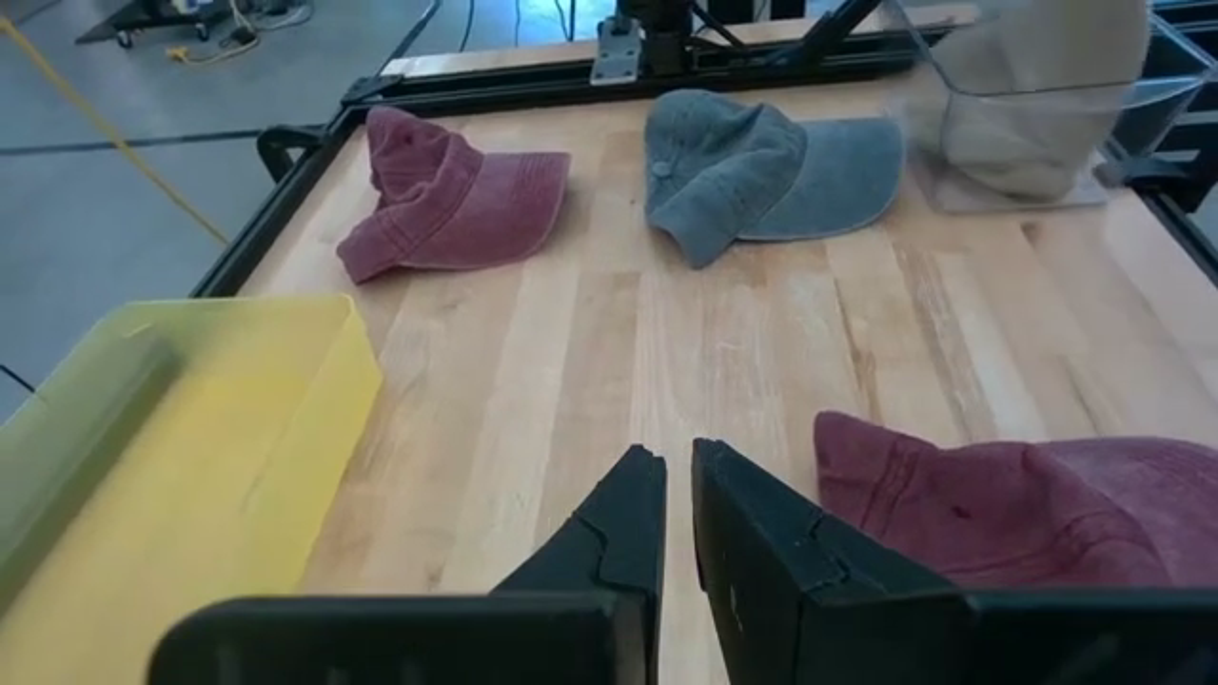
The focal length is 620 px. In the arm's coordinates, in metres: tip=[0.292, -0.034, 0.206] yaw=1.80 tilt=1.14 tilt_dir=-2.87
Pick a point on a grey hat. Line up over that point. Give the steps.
Grey hat: pixel (758, 177)
Going straight down, the gripper lands: below the picture
Offset right in the picture ≈ 0.082 m
Offset up in the picture ≈ 0.357 m
Picture right, in the arm's axes = (cos(yaw), sin(yaw)) = (cos(1.80), sin(1.80)) = (-0.227, 0.974)
Picture up, in the arm's axes = (-sin(yaw), cos(yaw)) = (-0.974, -0.227)
Move = offset right × picture right + offset up × picture up = 0.082 × (-0.227, 0.974) + 0.357 × (-0.974, -0.227) = (-0.366, -0.001) m
New position = tip + move = (0.292, -0.034) + (-0.366, -0.001) = (-0.074, -0.035) m
Length of the move = √((-0.366)² + (-0.001)²) = 0.366 m
Lined up before moving (within 0.02 m)? 0.366 ≥ 0.02, so no
